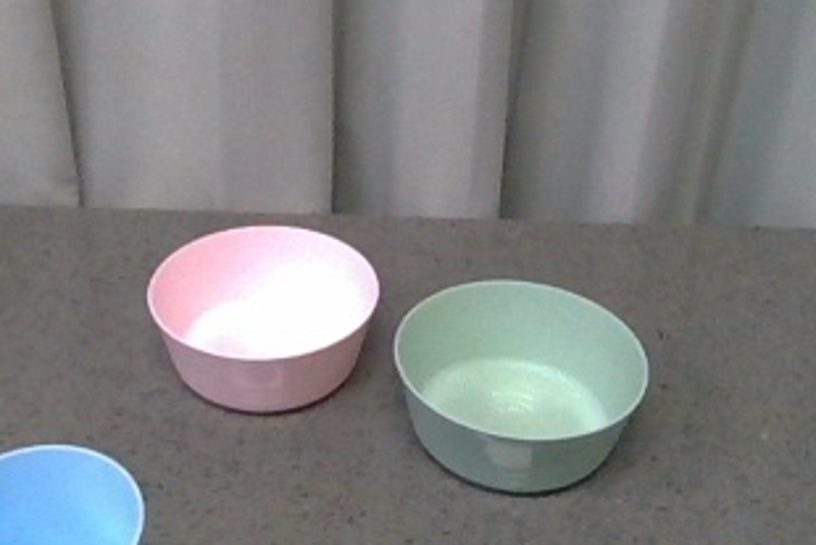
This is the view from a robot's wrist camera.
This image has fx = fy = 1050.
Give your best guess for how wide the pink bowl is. 11.4 cm
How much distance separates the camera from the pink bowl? 60.2 cm
